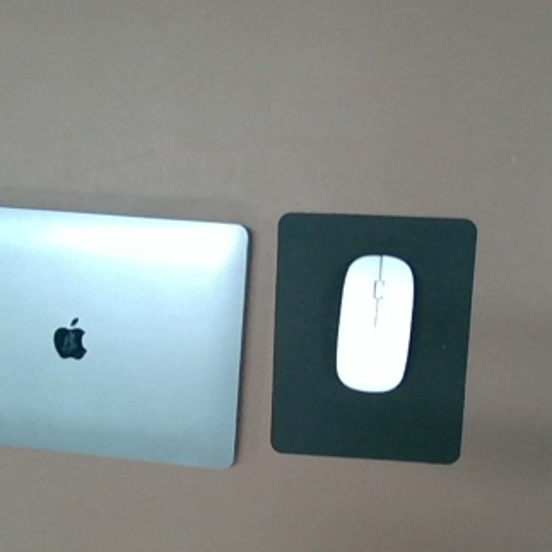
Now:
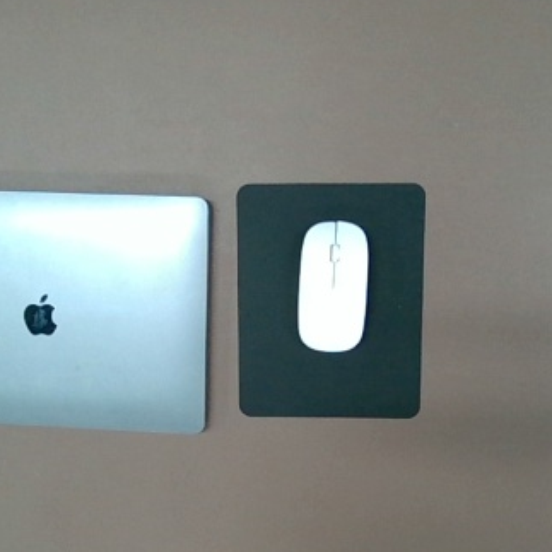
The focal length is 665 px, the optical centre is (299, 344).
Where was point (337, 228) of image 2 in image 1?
[382, 262]
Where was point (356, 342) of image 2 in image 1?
[396, 383]
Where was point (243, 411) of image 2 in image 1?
[274, 447]
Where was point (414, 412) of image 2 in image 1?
[453, 458]
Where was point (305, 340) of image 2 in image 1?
[342, 379]
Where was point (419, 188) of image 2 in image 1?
[471, 224]
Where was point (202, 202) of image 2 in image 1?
[242, 229]
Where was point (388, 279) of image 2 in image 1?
[433, 318]
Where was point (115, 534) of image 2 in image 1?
out of view
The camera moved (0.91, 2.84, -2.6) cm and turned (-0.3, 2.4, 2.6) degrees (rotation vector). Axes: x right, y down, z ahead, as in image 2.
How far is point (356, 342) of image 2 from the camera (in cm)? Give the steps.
Match in image 1: (396, 383)
Lens distortion: small
Corrected for the turn = (396, 383) rotated by (0.3, -2.4, -2.6) degrees = (369, 376)
Disparity in y = 376 − 342 = 34 px
Pixels from centre = 376 − 344 = 32 px
Depth = (focal length × move down − pixels from centre × move ahead) / disparity = (665 × 2.84 − 32 × (-2.6)) / 34 = (1888.6 − (-83.2)) / 34 = 1971.8 / 34 = 58.0 cm
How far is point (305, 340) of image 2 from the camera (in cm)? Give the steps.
Match in image 1: (342, 379)
Lens distortion: small
Corrected for the turn = (342, 379) rotated by (0.3, -2.4, -2.6) degrees = (316, 374)
Disparity in y = 374 − 340 = 34 px
Pixels from centre = 374 − 344 = 30 px
Depth = (focal length × move down − pixels from centre × move ahead) / disparity = (665 × 2.84 − 30 × (-2.6)) / 34 = (1888.6 − (-78)) / 34 = 1966.6 / 34 = 57.8 cm
